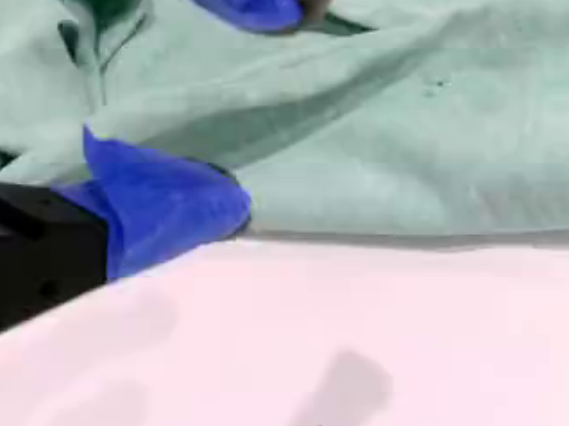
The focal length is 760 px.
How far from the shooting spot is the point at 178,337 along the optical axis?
0.214 meters

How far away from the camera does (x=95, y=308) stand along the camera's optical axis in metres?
0.229

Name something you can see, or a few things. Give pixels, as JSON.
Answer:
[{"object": "cloth", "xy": [475, 93]}]

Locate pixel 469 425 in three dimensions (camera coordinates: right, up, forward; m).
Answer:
(0.043, -0.054, 0.177)

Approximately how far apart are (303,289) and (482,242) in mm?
49

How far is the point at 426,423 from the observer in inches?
7.09

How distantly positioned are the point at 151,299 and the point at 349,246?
6.0 cm

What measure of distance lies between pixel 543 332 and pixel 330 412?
0.183 ft

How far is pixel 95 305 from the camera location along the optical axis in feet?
0.751

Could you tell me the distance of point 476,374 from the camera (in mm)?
181

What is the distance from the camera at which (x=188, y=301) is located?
0.714 ft

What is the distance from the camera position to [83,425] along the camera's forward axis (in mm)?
212

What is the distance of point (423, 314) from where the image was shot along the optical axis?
192 millimetres

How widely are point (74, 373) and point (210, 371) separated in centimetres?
4.2

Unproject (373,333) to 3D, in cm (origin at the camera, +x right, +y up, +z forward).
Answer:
(2.3, -3.4, 19.5)
